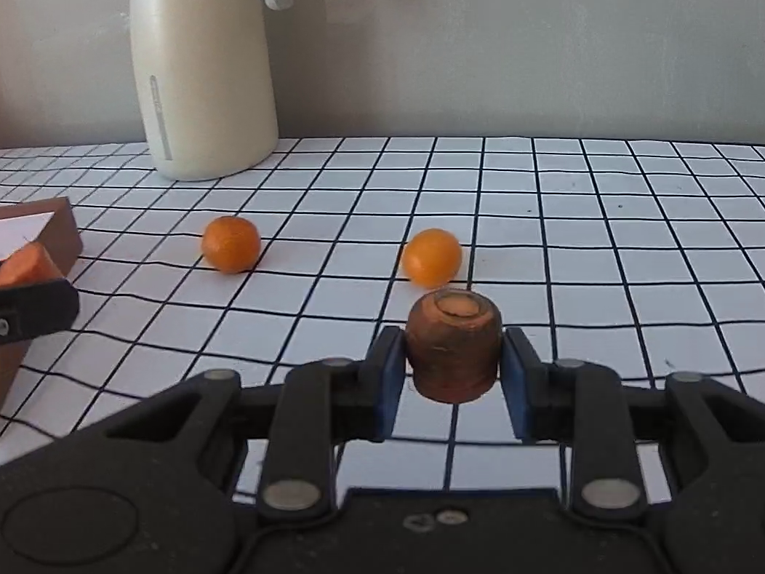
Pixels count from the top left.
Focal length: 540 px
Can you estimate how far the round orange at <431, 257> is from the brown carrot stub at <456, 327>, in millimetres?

175 millimetres

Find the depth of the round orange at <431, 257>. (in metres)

0.305 metres

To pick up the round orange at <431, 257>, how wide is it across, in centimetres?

3.5 centimetres

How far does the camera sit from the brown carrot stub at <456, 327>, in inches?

5.1 inches

